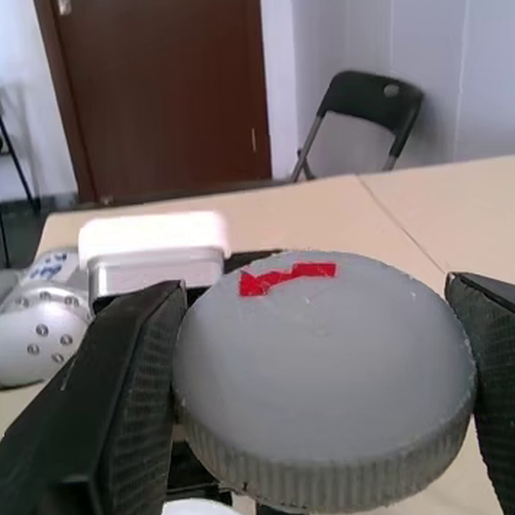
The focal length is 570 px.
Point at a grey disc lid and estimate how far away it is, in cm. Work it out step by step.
Position in the image: (327, 389)
Edges: (174, 381), (475, 381)
Size in the image = 475 - 174 = 301 px
Physical size ≈ 4.5 cm
Distance = focal length × physical size / size in the image = 570 × 4.5 / 301 = 8.5 cm
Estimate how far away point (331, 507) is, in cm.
7.5
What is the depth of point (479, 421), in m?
0.09
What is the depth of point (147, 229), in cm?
17.0
